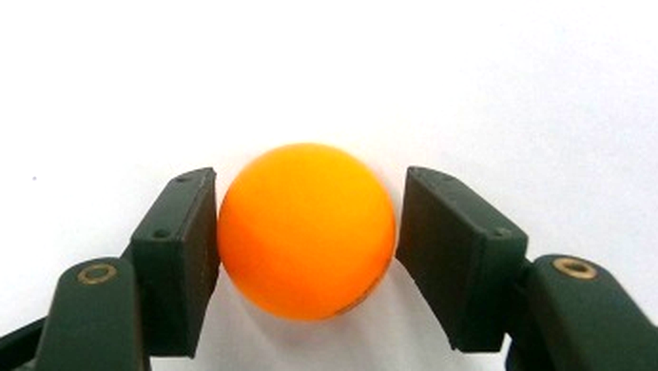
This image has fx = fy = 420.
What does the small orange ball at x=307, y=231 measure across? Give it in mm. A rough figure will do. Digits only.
39

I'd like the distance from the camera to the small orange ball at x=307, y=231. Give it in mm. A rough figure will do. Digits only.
87

